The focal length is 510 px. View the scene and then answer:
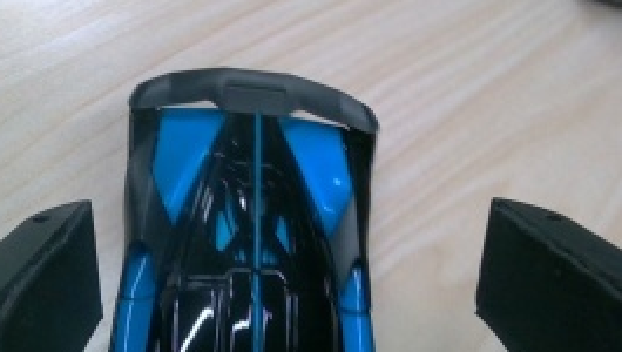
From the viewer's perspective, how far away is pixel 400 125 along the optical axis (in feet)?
0.637

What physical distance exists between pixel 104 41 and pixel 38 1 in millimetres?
30

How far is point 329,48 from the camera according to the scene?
20.4cm

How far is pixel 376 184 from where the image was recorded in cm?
17.8

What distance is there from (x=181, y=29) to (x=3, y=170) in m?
0.083

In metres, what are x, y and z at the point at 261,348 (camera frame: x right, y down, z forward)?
(-0.011, 0.039, 0.113)

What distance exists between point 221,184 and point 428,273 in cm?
7.6

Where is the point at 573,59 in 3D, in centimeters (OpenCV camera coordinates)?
(11.1, -5.0, 23.8)

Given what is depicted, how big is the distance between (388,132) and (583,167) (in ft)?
0.251

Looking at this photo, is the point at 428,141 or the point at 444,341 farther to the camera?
the point at 428,141

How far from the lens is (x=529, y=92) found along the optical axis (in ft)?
0.724

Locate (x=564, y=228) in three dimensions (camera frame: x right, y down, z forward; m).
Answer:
(0.040, 0.009, 0.088)

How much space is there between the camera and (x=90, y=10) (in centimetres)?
18.2

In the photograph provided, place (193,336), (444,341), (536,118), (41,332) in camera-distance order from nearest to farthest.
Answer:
(41,332), (193,336), (444,341), (536,118)

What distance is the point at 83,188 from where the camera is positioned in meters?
0.148

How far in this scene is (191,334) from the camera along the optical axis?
112mm

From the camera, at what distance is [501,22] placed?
239 mm

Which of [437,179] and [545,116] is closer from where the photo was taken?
[437,179]

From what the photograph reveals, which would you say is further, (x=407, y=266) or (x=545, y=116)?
(x=545, y=116)

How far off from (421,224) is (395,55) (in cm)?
7.4

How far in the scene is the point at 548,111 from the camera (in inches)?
8.57

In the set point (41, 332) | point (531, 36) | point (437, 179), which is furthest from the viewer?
point (531, 36)

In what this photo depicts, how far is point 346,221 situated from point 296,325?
30 mm
